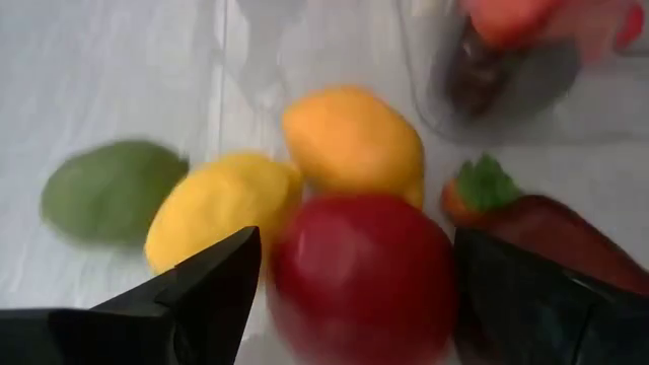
camera-to-pixel x=444, y=83 distance (cm): 16.9
camera depth of pixel x=22, y=334 (cm): 3.6
far object pixel x=213, y=98 vs pixel x=166, y=205: pixel x=213, y=98
depth to pixel x=158, y=281 (cm): 6.9
range to pixel x=329, y=69 (cm): 20.1
d(pixel x=158, y=281, pixel x=213, y=98) (cm): 14.4
pixel x=473, y=121 depth value (cm): 18.3
estimated 3D distance, pixel x=166, y=205 to pixel x=329, y=69 (cm): 12.7
